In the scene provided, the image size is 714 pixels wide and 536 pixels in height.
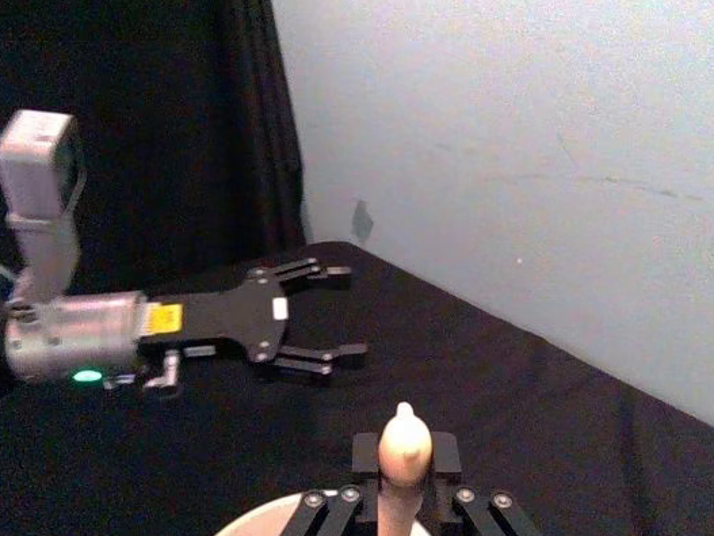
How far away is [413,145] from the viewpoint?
0.670 m

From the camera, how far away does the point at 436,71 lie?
593 mm

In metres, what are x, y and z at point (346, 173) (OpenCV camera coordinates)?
(-0.016, -0.149, 0.848)

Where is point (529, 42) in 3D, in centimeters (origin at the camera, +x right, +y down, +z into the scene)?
(15.4, -20.2, 47.4)

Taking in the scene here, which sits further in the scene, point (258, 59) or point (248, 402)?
point (258, 59)

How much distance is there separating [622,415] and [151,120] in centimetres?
81.1

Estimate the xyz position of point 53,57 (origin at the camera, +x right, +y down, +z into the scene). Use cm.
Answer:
(-44.3, -30.7, 79.9)

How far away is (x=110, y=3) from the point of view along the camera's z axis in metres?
0.819

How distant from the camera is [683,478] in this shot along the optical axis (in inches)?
14.04

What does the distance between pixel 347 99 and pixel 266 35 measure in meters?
0.242

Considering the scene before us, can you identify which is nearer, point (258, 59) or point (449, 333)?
point (449, 333)

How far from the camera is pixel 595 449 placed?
0.393m

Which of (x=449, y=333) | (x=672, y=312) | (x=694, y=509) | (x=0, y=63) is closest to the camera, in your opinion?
(x=694, y=509)

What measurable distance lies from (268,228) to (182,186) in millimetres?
168

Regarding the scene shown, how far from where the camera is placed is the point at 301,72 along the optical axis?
0.884 m

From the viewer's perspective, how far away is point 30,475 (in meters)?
0.435

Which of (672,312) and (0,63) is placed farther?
(0,63)

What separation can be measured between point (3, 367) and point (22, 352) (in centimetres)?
2.4

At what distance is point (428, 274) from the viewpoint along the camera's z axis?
0.715 metres

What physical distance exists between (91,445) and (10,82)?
0.586m

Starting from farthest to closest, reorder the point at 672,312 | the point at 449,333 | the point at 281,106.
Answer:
the point at 281,106, the point at 449,333, the point at 672,312

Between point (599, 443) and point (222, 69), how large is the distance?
82.5cm

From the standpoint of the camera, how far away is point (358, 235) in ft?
2.850
